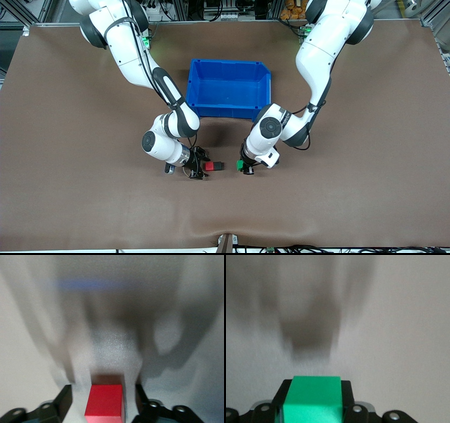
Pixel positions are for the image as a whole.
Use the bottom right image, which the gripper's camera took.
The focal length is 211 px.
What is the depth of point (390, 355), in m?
0.201
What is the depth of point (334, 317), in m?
0.180
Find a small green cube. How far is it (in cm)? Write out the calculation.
Pixel: (313, 412)
Edge pixels: (282, 412), (342, 412)
Apparent span = 342 - 282 = 60 px
True span ~ 3.4 cm
Depth = focal length * true span / apparent span = 211 * 3.4 / 60 = 12.0 cm
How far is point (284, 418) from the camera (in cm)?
12.0
